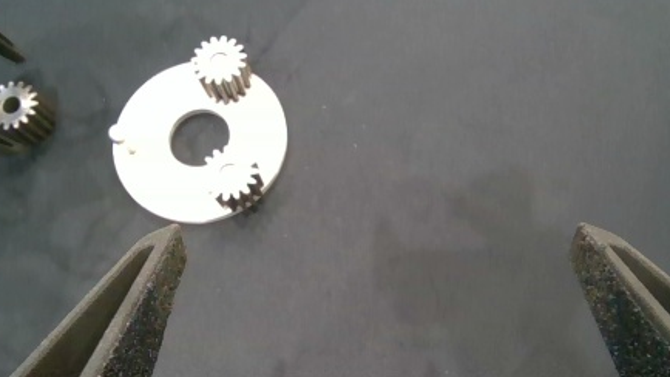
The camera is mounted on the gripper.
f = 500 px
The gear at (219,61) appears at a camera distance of 14.8 in.
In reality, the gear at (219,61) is 1.5 in wide.
